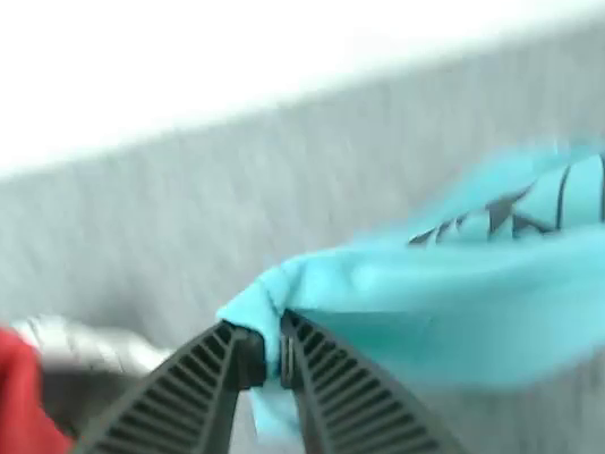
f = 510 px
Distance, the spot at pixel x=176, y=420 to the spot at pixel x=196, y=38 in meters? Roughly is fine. 0.38 metres
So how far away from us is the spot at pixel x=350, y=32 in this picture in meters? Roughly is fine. 0.44 metres
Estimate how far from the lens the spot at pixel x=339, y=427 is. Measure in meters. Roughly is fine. 0.09 metres
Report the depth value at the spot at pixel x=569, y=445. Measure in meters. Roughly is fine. 0.31 metres
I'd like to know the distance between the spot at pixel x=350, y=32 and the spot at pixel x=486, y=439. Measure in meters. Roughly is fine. 0.33 metres
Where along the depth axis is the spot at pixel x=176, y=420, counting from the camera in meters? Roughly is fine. 0.09 metres
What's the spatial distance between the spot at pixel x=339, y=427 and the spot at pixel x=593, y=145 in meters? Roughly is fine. 0.40 metres
